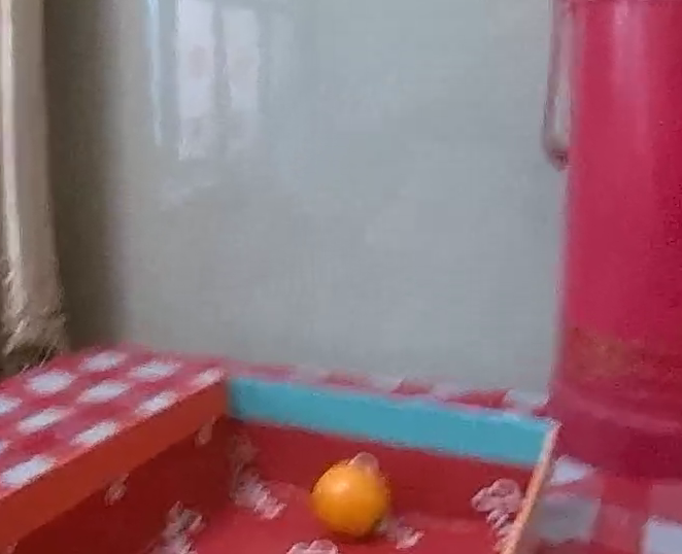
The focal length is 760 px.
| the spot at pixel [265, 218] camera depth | 25.1 in. |
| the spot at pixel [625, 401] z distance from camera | 15.4 in. |
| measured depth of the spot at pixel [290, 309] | 25.2 in. |
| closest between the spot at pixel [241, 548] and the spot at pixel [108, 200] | The spot at pixel [241, 548]. |
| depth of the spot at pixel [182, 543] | 12.7 in. |
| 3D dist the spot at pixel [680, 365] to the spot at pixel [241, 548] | 9.5 in. |
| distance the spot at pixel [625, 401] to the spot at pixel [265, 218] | 13.7 in. |
